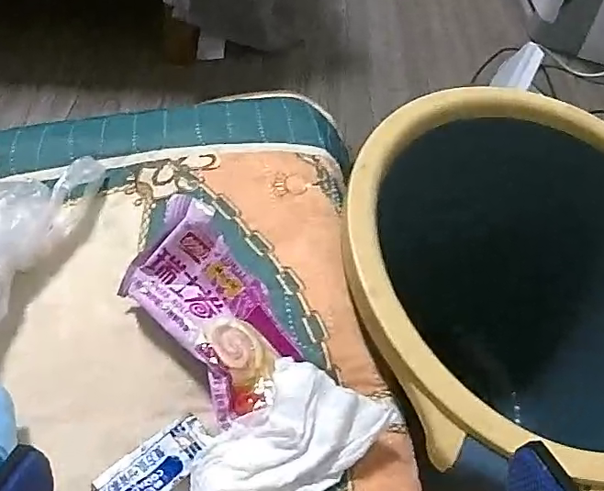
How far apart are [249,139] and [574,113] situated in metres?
0.224

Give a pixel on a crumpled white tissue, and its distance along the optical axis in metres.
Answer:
(287, 460), 0.212 metres

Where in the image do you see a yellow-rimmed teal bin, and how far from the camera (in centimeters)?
(544, 285), 44.4 centimeters

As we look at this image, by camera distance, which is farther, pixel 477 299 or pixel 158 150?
pixel 477 299

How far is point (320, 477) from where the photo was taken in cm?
21.5

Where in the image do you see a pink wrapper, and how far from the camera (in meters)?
(205,299), 0.251 meters

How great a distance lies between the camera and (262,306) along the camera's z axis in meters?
0.244

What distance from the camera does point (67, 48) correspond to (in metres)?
0.762

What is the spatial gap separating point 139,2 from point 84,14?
91mm

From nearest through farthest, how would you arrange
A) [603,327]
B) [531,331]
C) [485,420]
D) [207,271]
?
1. [485,420]
2. [207,271]
3. [603,327]
4. [531,331]

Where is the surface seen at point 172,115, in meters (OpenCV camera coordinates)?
(-0.079, -0.081, 0.336)

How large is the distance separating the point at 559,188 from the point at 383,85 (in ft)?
1.422

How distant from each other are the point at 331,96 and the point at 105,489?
62.5 cm

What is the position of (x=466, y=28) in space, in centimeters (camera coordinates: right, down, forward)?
(28.5, -37.8, 90.1)

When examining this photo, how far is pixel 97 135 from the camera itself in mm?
322

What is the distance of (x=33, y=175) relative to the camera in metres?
0.304

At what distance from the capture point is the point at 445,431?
22.3 cm

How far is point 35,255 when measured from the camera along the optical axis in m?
0.271

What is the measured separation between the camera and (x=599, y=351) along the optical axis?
398 millimetres

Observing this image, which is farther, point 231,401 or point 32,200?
point 32,200
